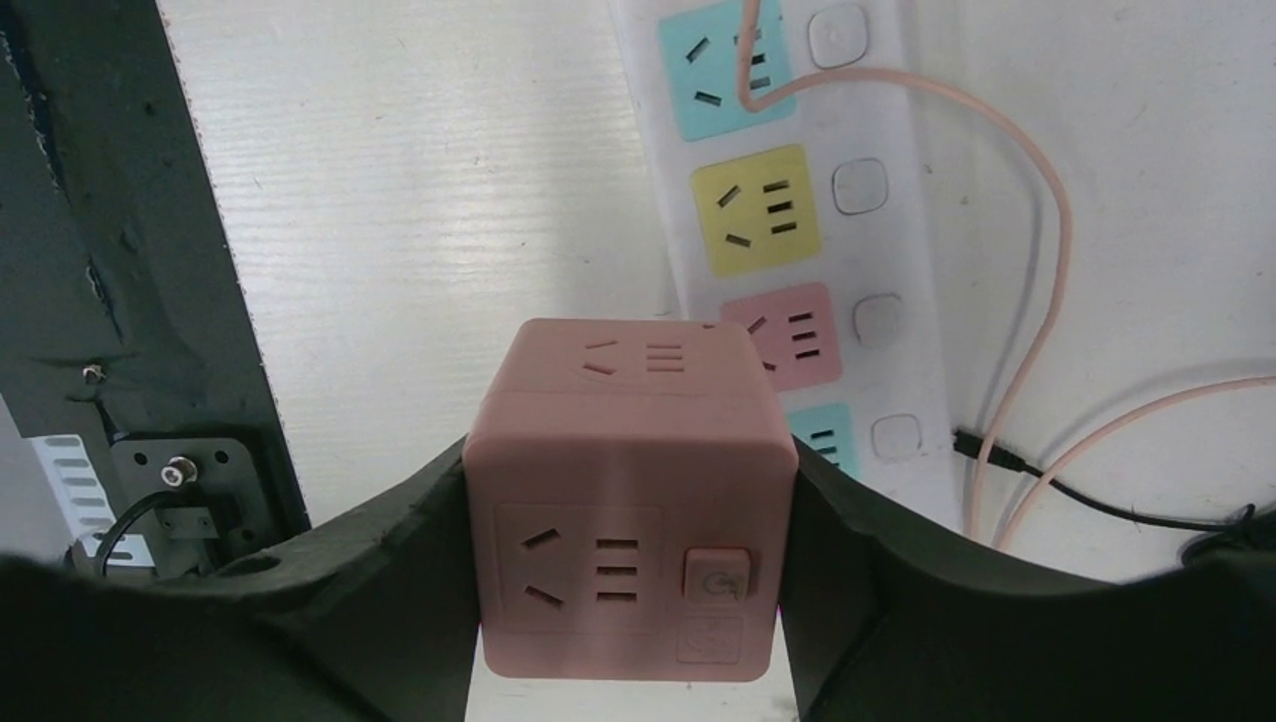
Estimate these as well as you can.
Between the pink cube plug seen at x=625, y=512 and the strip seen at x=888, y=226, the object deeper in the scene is the strip.
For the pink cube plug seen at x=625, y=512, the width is 56mm.
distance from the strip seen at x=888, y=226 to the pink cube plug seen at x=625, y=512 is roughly 156mm
